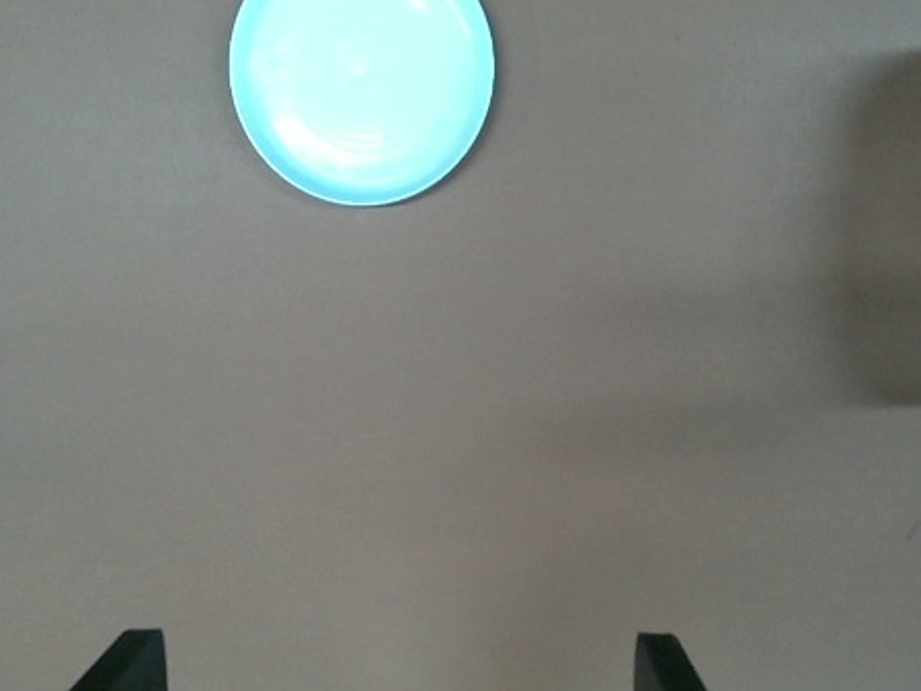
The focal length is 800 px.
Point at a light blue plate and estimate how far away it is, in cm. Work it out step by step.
Location: (364, 39)
Edges: (230, 65), (493, 65)
Size in pixels = 493 - 230 = 263 px
Physical size: about 18.3 cm
Depth = focal length * physical size / size in pixels = 800 * 18.3 / 263 = 55.7 cm
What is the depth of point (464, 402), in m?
0.614
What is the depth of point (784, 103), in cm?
55.8
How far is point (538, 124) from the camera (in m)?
0.568
